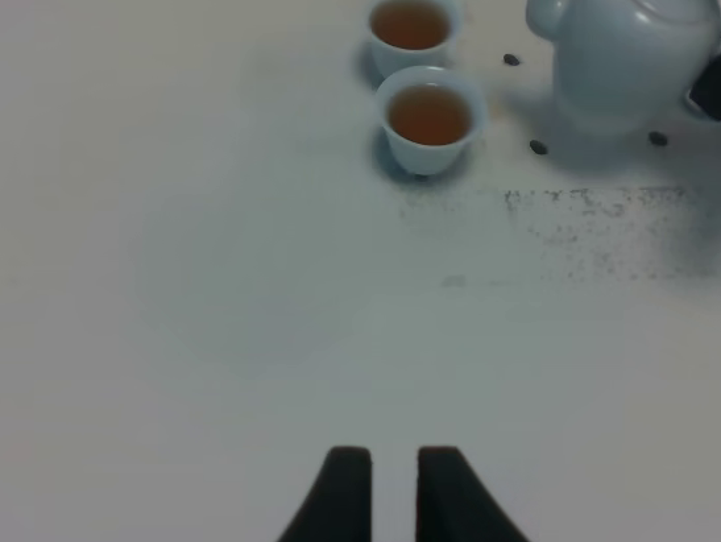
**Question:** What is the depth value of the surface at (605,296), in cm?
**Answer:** About 40.0 cm from the camera.

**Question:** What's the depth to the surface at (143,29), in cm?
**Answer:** It's about 47.5 cm away.

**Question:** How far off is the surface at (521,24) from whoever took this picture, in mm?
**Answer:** Close to 509 mm.

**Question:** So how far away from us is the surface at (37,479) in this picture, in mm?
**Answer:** Somewhere near 325 mm.

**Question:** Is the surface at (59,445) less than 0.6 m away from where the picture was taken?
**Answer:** yes

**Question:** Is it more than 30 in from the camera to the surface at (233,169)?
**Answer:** no

